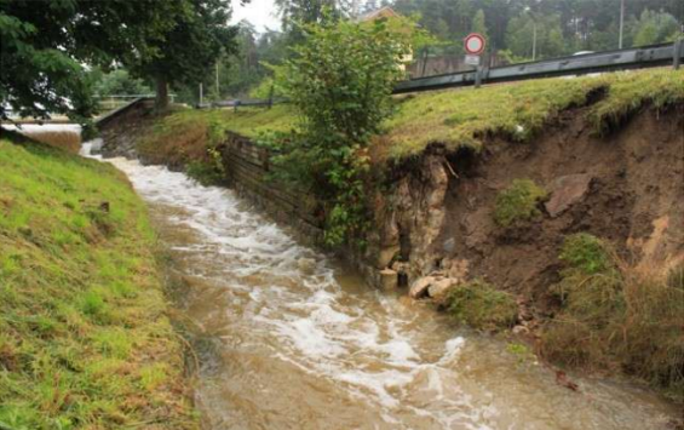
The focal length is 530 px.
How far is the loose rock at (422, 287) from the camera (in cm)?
649.2
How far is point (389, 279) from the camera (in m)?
7.031
